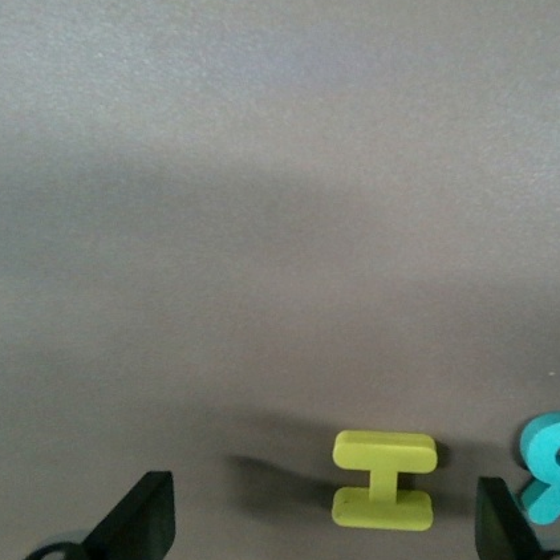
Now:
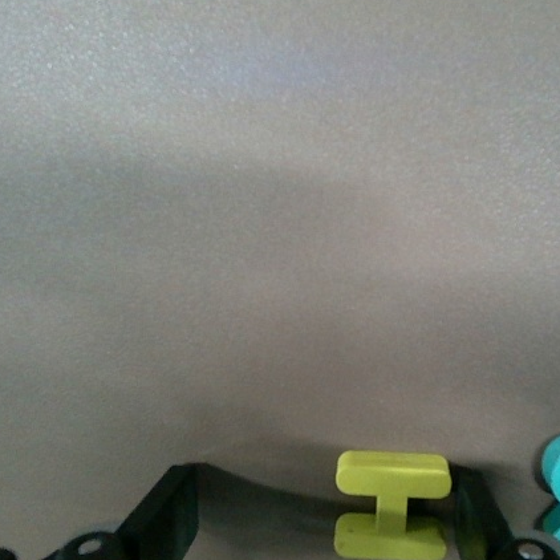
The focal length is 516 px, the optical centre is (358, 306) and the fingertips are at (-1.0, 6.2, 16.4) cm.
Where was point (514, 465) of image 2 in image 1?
[494, 443]
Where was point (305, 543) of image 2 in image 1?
[305, 512]
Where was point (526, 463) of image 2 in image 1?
[505, 442]
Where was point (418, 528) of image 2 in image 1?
[407, 499]
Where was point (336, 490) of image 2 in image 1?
[333, 464]
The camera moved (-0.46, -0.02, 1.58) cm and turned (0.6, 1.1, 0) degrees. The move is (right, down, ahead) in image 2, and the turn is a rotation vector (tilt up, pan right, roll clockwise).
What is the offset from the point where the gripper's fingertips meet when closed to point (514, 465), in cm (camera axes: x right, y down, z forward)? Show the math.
In image 1: (494, 443)
Lens distortion: small
Without the rotation = (494, 443) rotated by (-0.6, -1.1, 0) degrees = (484, 448)
Disparity in x = 484 − 514 = -30 px
Pixels from centre = 484 − 358 = 126 px
Depth = (focal length × move right − pixels from centre × move ahead) ÷ disparity = (516 × (-0.46) − 126 × 1.58) ÷ (-30) = (-237.36 − 199.08) ÷ (-30) = -436.44 ÷ (-30) = 14.5 cm
Right of the camera = (x − centre x) × depth ÷ focal length = (514 − 358) × 14.5 ÷ 516 = 4.4 cm
Down from the camera = (y − centre y) × depth ÷ focal length = (465 − 306) × 14.5 ÷ 516 = 4.5 cm
Offset = (right, down, depth) − fingertips = (4.4, 4.5, 14.5) − (-1.0, 6.2, 16.4) = (5.4, -1.7, -1.9) cm
Between the fingers? no
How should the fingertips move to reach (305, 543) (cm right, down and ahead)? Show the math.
In image 1: (305, 512)
Lens distortion: small
Without the rotation = (305, 512) rotated by (-0.6, -1.1, 0) degrees = (295, 519)
Disparity in y = 519 − 543 = -24 px
Pixels from centre = 519 − 306 = 213 px
Depth = (focal length × move down − pixels from centre × move ahead) ÷ disparity = (516 × (-0.02) − 213 × 1.58) ÷ (-24) = (-10.32 − 336.54) ÷ (-24) = -346.86 ÷ (-24) = 14.5 cm
Right of the camera = (x − centre x) × depth ÷ focal length = (305 − 358) × 14.5 ÷ 516 = -1.5 cm
Down from the camera = (y − centre y) × depth ÷ focal length = (543 − 306) × 14.5 ÷ 516 = 6.7 cm
Offset = (right, down, depth) − fingertips = (-1.5, 6.7, 14.5) − (-1.0, 6.2, 16.4) = (-0.5, 0.5, -1.9) cm
Between the fingers? yes
